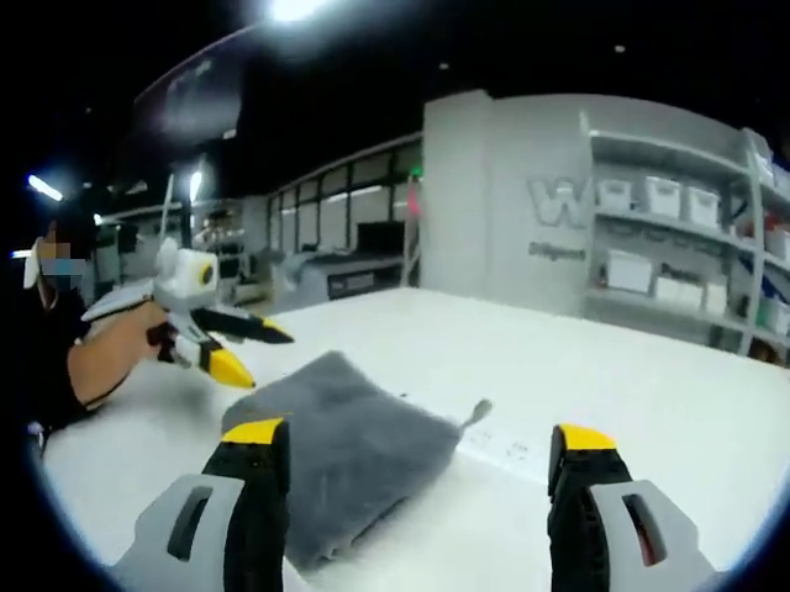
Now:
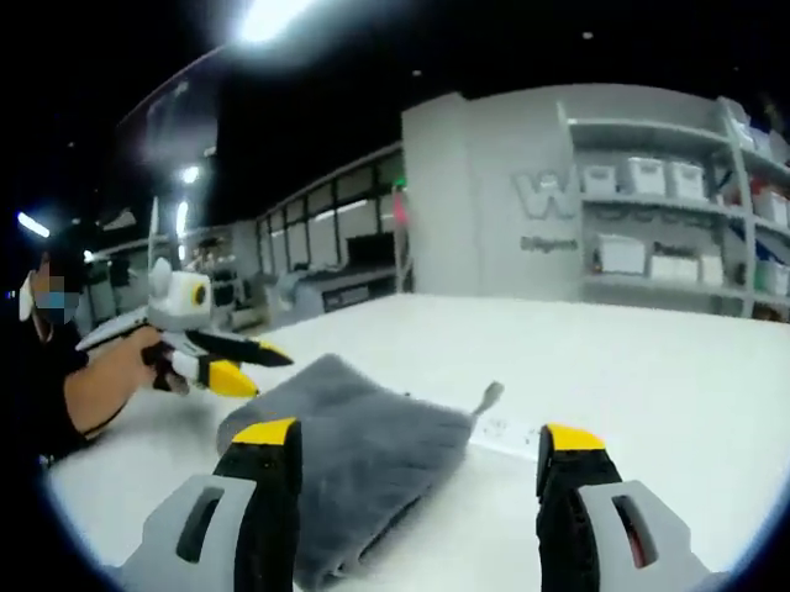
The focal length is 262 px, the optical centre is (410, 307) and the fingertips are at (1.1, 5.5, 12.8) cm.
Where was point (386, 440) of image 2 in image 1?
[382, 443]
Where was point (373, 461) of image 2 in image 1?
[369, 461]
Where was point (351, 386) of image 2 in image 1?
[353, 387]
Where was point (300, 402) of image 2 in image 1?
[303, 397]
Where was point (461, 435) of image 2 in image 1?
[449, 444]
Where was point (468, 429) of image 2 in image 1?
[456, 439]
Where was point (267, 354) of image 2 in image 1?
[269, 332]
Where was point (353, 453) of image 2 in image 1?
[351, 452]
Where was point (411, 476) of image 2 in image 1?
[402, 477]
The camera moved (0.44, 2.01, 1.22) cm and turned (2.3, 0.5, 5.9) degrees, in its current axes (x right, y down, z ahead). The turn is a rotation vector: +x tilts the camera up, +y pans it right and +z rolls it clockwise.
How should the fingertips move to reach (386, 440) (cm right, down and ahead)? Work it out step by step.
Same point in image 1: (382, 443)
Lens distortion: too large to triangulate
Depth by eye ~ 16.1 cm
Right of the camera ~ -1.6 cm
Down from the camera ~ 9.0 cm
From the fingertips = (right, down, depth) - fingertips = (-1.6, 9.0, 16.1) - (1.1, 5.5, 12.8) = (-2.7, 3.5, 3.3) cm
Between the fingers? no
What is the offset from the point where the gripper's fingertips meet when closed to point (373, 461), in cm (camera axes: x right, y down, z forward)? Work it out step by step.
Same point in image 1: (369, 461)
Lens distortion: too large to triangulate
Depth by eye ~ 14.4 cm
Right of the camera ~ -2.4 cm
Down from the camera ~ 9.7 cm
From the fingertips = (right, down, depth) - fingertips = (-2.4, 9.7, 14.4) - (1.1, 5.5, 12.8) = (-3.5, 4.2, 1.6) cm
Between the fingers? no
